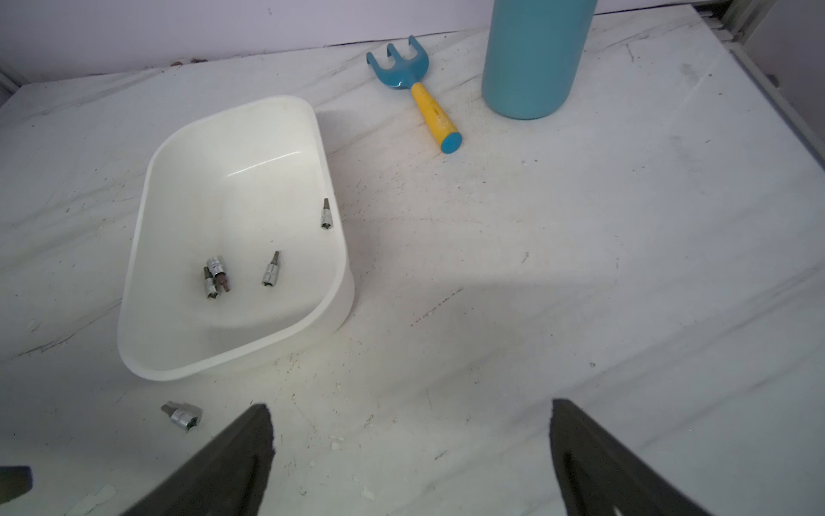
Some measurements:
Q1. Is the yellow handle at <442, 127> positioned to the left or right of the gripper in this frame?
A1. right

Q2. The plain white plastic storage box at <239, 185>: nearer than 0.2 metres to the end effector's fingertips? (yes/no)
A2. no

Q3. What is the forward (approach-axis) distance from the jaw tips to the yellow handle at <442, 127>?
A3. 27.1 centimetres

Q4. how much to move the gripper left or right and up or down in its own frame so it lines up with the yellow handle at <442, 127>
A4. 3.5 centimetres to the right; 6.0 centimetres up

